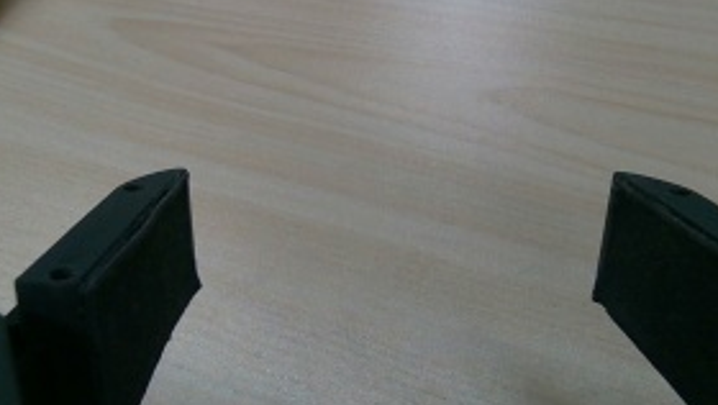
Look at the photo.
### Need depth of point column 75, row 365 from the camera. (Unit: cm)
6.6 centimeters

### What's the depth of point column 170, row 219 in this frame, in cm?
8.6 centimeters

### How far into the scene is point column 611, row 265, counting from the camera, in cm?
9.5 centimeters

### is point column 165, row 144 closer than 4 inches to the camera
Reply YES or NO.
NO

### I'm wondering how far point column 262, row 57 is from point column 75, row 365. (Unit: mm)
144 millimeters

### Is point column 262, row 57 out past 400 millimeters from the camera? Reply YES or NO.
NO

